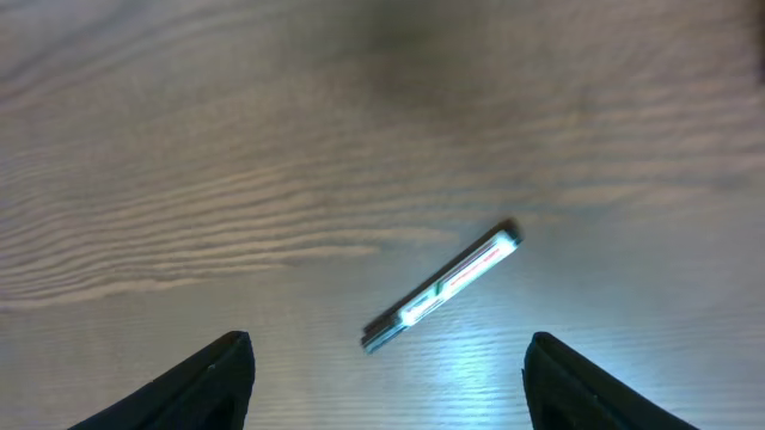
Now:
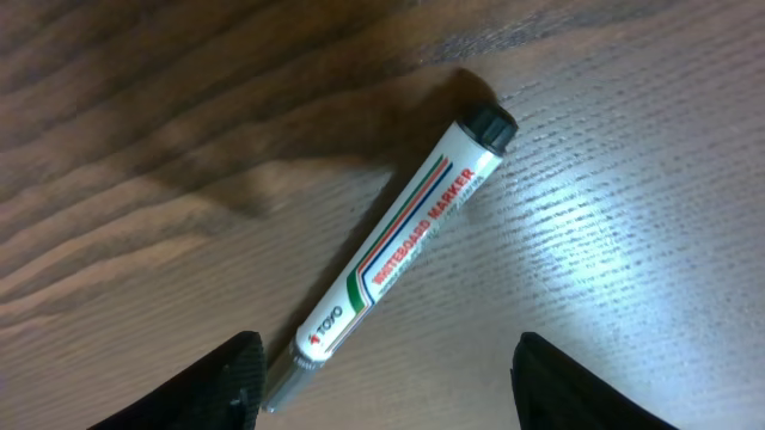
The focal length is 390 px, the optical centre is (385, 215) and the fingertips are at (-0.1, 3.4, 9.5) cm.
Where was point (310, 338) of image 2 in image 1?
[407, 309]
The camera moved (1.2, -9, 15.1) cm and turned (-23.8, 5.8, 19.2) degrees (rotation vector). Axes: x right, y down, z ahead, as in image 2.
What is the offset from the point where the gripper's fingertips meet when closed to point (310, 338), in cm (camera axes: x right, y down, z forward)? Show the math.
Same point in image 1: (407, 309)
Lens distortion: small
Corrected for the turn = (407, 309) rotated by (23.8, -5.8, -19.2) degrees = (370, 142)
Disparity in y = 142 − 338 = -196 px
Pixels from centre = 142 − 215 = -73 px
Depth = (focal length × move down − pixels from centre × move ahead) / disparity = (390 × (-9) − (-73) × 15.1) / (-196) = (-3510 − (-1102.3)) / (-196) = -2407.7 / (-196) = 12.3 cm
Right of the camera = (x − centre x) × depth / focal length = (310 − 385) × 12.3 / 390 = -2.4 cm
Down from the camera = (y − centre y) × depth / focal length = (338 − 215) × 12.3 / 390 = 3.9 cm
Offset = (right, down, depth) − fingertips = (-2.4, 3.9, 12.3) − (-0.1, 3.4, 9.5) = (-2.3, 0.5, 2.8) cm
If I closed now, would that point be between the fingertips? no
